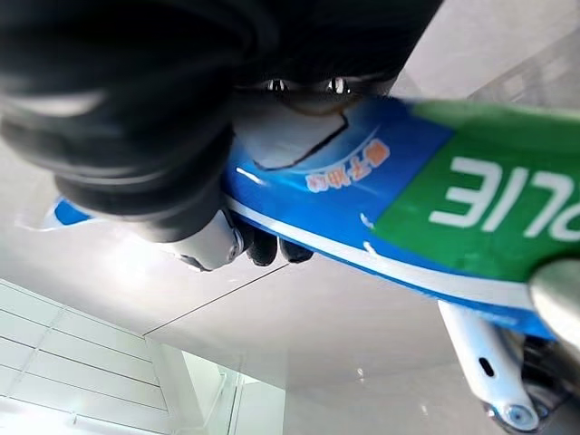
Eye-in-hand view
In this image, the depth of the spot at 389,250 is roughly 8.3 cm.
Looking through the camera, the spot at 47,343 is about 114.6 cm away.
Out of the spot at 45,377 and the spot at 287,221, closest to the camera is the spot at 287,221.
